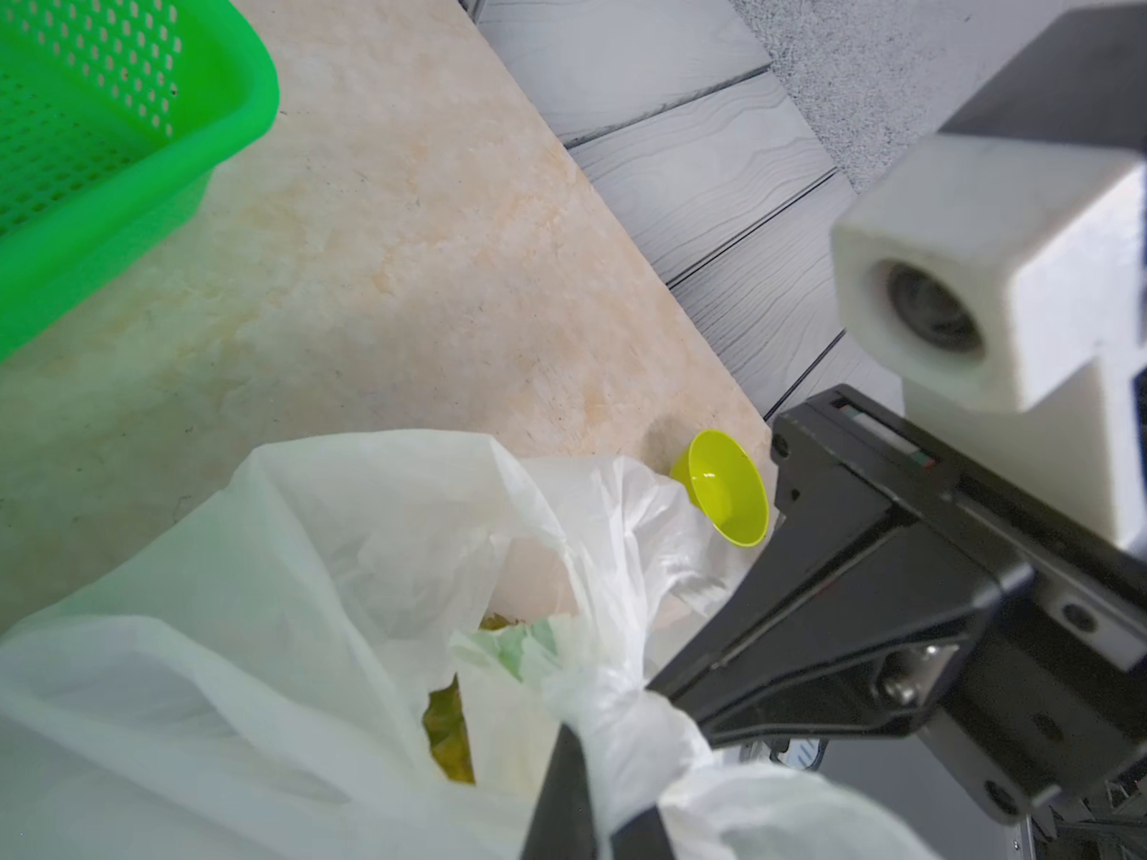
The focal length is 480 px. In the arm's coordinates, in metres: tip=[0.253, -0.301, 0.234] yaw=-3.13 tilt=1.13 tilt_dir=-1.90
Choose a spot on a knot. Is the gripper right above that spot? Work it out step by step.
Knot: pixel (614, 716)
Spot straight below the gripper: (581, 728)
Offset right in the image ≈ -0.002 m
Offset up in the image ≈ 0.000 m
Image right, in the arm's axes = (cos(yaw), sin(yaw)) = (cos(-3.13), sin(-3.13)) = (-1.000, -0.012)
Image up, in the arm's axes = (-sin(yaw), cos(yaw)) = (0.012, -1.000)
Move = offset right × image right + offset up × image up = -0.002 × (-1.000, -0.012) + 0.000 × (0.012, -1.000) = (0.002, 0.000) m
Target = tip + move = (0.253, -0.301) + (0.002, 0.000) = (0.255, -0.301) m
Length of the move = √(0.002² + 0.000²) = 0.002 m
Lined up (within 0.02 m)? 0.002 < 0.02, so yes
